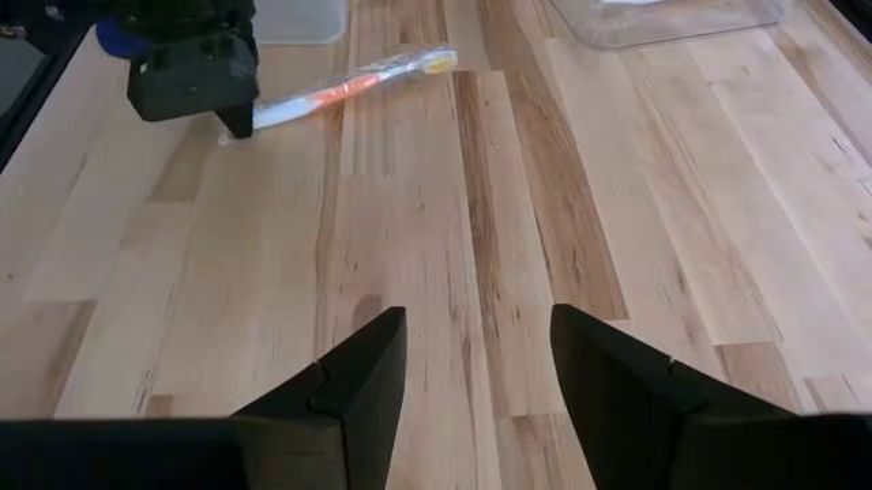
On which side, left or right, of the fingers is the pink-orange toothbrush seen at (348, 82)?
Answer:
Left.
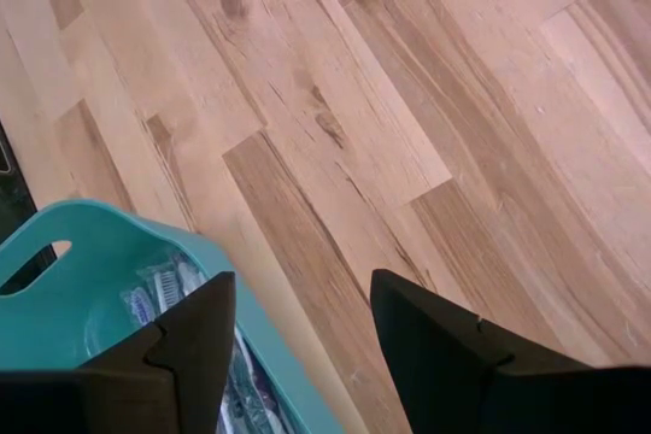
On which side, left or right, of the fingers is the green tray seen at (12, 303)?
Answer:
Left.
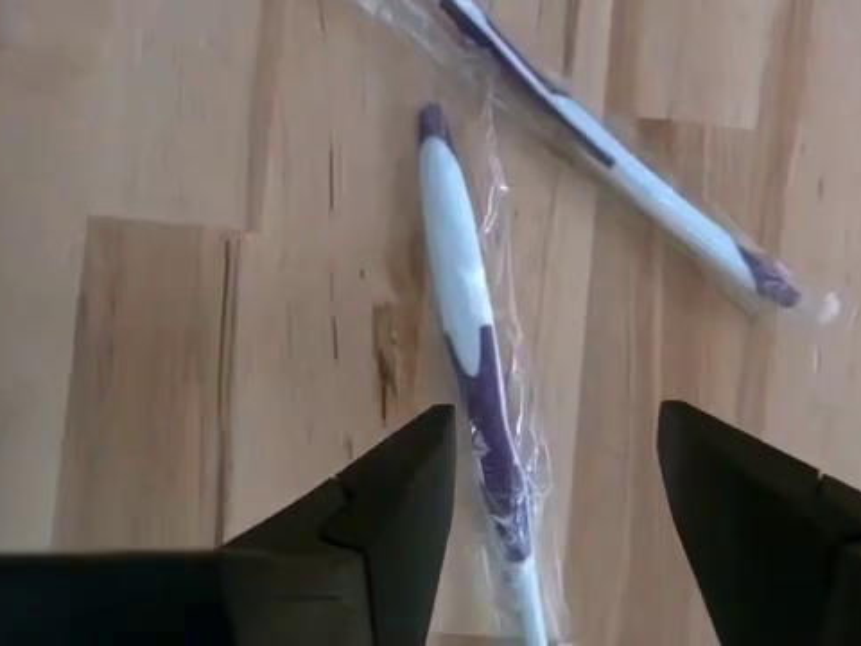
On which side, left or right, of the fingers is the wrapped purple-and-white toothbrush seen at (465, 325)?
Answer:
Left.
